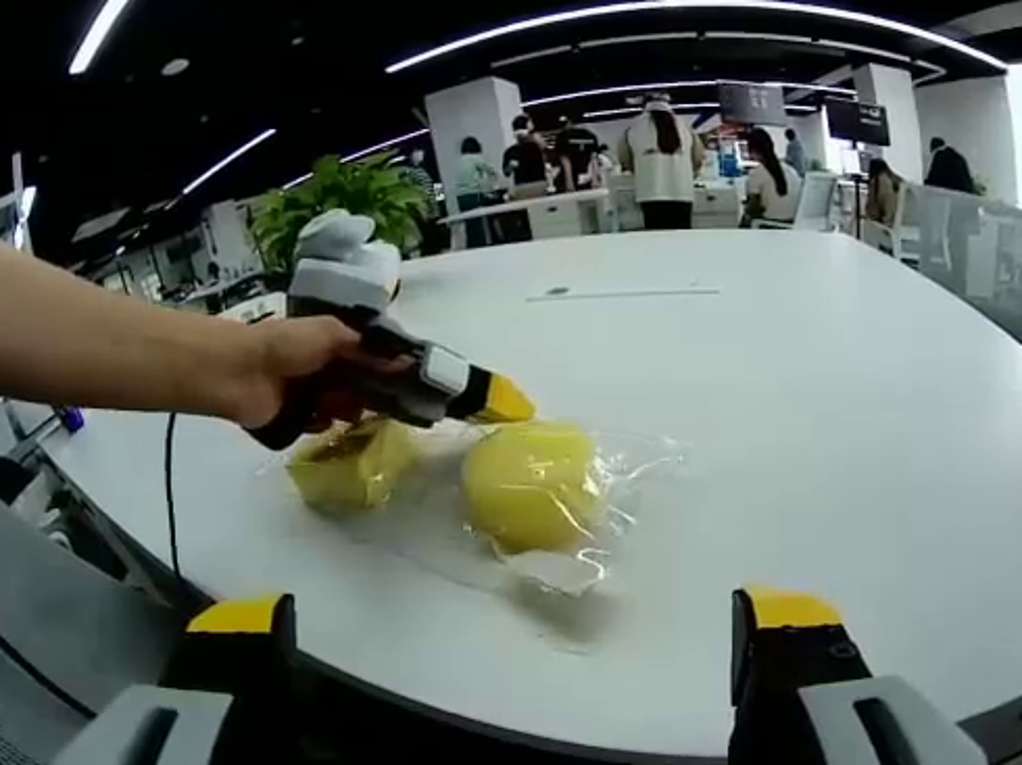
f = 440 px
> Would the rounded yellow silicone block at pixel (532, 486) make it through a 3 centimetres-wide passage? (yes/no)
no
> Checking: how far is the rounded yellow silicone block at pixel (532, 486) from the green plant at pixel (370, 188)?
76.7 centimetres
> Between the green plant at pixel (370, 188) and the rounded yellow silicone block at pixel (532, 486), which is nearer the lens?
the rounded yellow silicone block
